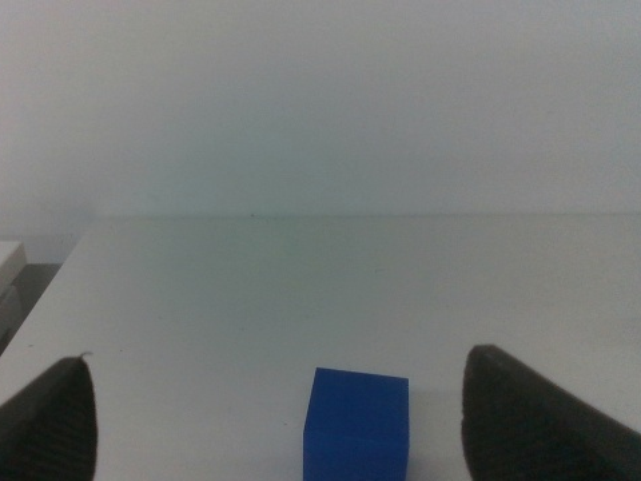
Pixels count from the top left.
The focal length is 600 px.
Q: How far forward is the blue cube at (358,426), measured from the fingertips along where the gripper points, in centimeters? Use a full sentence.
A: The gripper's remaining advance to be level with the blue cube at (358,426) is 14.0 cm.
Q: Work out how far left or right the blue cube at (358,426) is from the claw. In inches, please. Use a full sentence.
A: To be in line with the blue cube at (358,426), the fingertips should slide 1.7 in to the right.
